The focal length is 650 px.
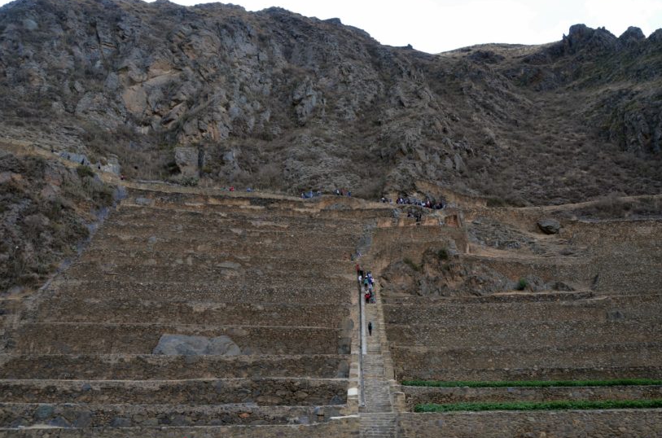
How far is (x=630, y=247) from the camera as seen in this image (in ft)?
141

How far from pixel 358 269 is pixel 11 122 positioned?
36.5 metres

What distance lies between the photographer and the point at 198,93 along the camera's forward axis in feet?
238

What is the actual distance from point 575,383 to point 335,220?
24.0 meters

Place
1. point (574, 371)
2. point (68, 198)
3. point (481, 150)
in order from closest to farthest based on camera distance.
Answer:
point (574, 371) < point (68, 198) < point (481, 150)

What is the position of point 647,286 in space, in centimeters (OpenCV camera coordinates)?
(1862, 395, 3698)

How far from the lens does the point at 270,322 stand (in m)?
31.0

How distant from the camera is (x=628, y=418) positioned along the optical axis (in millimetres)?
21408

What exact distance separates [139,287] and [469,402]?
57.7 ft

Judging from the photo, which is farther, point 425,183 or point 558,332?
point 425,183

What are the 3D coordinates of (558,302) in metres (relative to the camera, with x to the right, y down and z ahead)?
(11.80, 4.34, 32.92)

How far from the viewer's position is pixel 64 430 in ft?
70.1

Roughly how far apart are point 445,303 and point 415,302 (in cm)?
168

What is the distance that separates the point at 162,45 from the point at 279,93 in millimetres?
14584

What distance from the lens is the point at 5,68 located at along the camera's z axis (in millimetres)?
66905

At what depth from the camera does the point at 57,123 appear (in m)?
60.4

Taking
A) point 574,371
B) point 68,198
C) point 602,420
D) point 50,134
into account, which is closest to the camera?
point 602,420

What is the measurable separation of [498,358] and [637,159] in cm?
5104

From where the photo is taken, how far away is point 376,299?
3480 cm

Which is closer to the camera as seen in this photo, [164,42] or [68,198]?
[68,198]

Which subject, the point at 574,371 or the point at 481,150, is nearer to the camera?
the point at 574,371

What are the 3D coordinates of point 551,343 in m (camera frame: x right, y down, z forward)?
(10.54, 5.93, 30.24)

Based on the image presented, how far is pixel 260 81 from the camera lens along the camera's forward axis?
80584 millimetres
